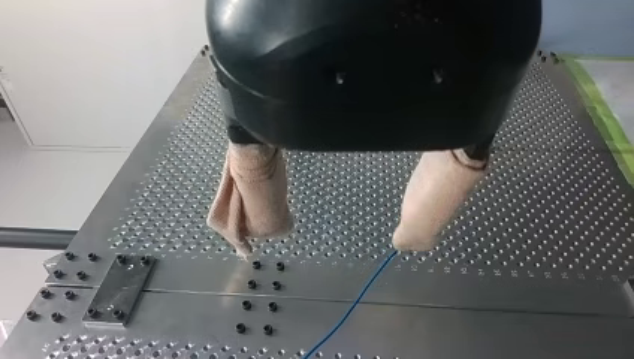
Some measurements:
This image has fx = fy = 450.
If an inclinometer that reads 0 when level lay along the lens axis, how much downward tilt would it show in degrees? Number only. 39
